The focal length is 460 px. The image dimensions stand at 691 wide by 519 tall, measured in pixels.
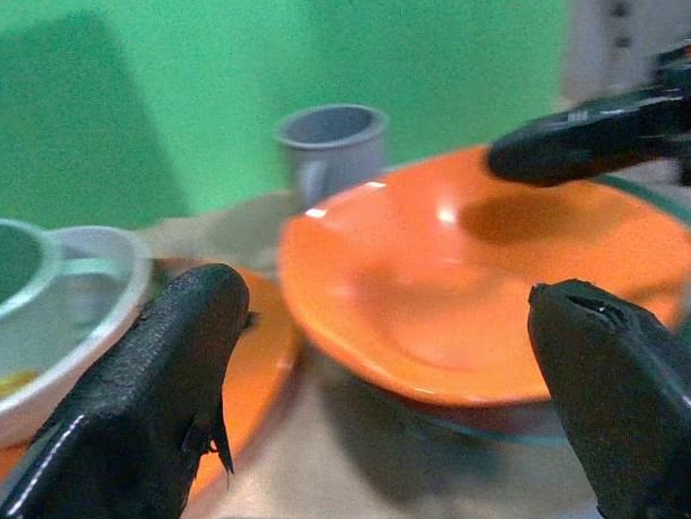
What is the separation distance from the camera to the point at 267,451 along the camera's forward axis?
237mm

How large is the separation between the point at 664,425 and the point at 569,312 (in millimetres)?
26

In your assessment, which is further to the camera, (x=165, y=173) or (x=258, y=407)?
(x=165, y=173)

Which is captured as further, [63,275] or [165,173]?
[165,173]

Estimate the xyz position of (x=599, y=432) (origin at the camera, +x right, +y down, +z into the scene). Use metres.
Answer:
(0.042, 0.029, 0.075)

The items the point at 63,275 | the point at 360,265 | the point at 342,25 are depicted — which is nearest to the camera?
the point at 63,275

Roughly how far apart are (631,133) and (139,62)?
1.119ft

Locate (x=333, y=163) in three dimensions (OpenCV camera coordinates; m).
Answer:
(-0.009, -0.068, 0.325)

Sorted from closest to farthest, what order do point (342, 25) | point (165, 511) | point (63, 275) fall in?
point (165, 511) → point (63, 275) → point (342, 25)

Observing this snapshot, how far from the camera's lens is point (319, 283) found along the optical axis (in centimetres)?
25.5

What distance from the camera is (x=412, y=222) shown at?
30.3 centimetres

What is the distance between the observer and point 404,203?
0.998 feet

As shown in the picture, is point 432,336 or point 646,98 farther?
point 432,336

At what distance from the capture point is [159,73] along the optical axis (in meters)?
0.360

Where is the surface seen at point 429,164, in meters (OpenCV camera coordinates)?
(0.057, -0.064, 0.307)

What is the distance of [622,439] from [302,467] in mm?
185

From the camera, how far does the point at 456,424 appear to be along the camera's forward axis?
18.5 cm

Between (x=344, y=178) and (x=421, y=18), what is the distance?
0.166 metres

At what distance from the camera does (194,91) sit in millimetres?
373

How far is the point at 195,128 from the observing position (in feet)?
1.275

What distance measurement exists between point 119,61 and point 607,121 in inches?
13.45

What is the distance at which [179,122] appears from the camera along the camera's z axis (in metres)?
0.384

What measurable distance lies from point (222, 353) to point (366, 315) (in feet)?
0.597
